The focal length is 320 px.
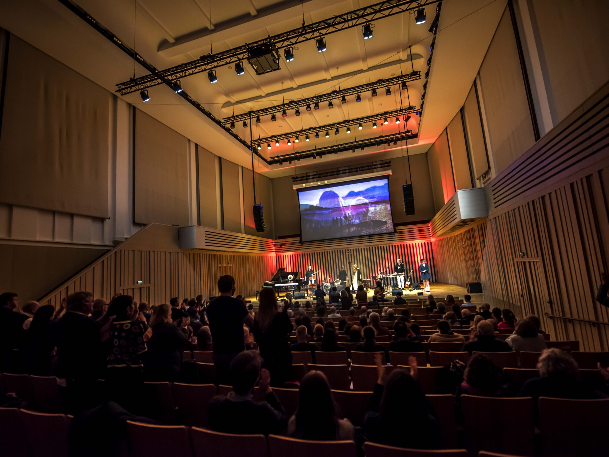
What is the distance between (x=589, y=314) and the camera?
4.86m

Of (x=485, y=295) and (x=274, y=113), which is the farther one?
(x=274, y=113)

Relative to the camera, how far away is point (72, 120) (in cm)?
807

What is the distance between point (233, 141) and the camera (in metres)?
13.4

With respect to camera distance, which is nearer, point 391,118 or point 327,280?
point 391,118

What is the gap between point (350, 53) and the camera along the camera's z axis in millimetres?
9665

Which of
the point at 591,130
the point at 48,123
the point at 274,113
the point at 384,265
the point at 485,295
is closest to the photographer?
the point at 591,130

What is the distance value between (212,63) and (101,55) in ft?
8.63

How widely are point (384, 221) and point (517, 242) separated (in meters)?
8.85

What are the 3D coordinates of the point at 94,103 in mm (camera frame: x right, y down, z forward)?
(-5871, -3477, 8742)

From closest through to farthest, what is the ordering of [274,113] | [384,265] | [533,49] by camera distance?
1. [533,49]
2. [274,113]
3. [384,265]

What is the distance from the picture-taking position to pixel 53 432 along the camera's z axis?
1866mm

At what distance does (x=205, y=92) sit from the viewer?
1091cm

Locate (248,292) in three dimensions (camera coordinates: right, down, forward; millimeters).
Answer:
(-2736, 3138, 15404)

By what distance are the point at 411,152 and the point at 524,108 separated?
404 inches

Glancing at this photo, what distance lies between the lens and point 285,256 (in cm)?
1785

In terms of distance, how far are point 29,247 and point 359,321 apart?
7.33 m

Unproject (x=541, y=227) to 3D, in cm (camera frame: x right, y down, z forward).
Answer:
(447, -2, 601)

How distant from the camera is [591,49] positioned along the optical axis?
4502 mm

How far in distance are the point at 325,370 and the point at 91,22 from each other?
858 cm

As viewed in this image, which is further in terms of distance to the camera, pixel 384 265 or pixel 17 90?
pixel 384 265

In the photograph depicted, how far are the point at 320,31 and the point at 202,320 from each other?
25.5ft

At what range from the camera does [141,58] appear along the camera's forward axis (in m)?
8.23
